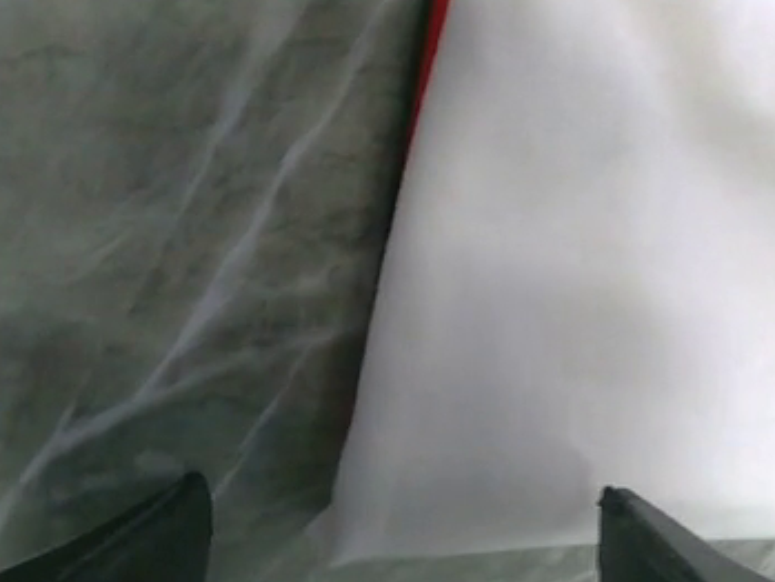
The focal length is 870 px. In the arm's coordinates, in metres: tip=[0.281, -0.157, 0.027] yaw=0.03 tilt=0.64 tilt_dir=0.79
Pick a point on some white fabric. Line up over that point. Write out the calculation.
White fabric: at (771, 247)
Spot straight below the gripper: (382, 482)
Gap right in the picture ≈ 0.078 m
Gap up in the picture ≈ 0.036 m
Picture right, in the arm's axes = (cos(yaw), sin(yaw)) = (cos(0.03), sin(0.03)) = (1.000, 0.030)
Picture up, in the arm's axes = (-sin(yaw), cos(yaw)) = (-0.030, 1.000)
Move = gap right × picture right + gap up × picture up = 0.078 × (1.000, 0.030) + 0.036 × (-0.030, 1.000) = (0.077, 0.038) m
Target = tip + move = (0.281, -0.157) + (0.077, 0.038) = (0.358, -0.119) m
Distance to move = √(0.077² + 0.038²) = 0.086 m
Lined up to begin with (within 0.02 m)? 0.086 ≥ 0.02, so no
